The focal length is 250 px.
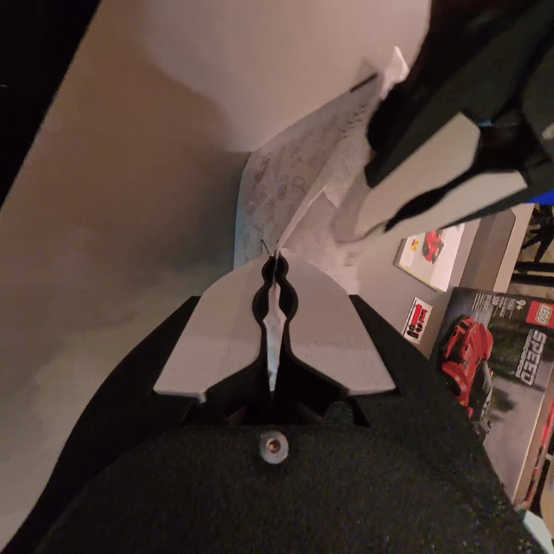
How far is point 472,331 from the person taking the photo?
0.394 meters

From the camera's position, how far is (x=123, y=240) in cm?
19.7

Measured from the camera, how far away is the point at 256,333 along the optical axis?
8.0 cm

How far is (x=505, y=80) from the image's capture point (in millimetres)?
77

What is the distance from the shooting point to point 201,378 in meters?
0.067

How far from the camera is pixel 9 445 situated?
0.181 meters

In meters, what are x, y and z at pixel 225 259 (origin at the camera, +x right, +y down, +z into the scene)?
(-0.049, -0.017, 0.239)

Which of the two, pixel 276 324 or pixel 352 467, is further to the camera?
pixel 276 324

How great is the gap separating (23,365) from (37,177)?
0.131 m

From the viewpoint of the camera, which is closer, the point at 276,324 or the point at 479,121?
the point at 479,121

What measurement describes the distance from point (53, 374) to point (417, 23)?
540mm

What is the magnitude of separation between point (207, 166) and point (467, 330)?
17.51 inches

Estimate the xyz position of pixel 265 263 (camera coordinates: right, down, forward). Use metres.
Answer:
(-0.005, -0.006, 0.114)

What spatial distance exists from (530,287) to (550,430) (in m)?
2.996

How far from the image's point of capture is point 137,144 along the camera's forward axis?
19.3 centimetres

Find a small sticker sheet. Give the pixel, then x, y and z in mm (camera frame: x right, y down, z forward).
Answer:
(417, 320), at (223, 69, 401)

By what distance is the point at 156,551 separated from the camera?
3.9 centimetres

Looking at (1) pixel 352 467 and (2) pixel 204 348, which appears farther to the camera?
(2) pixel 204 348
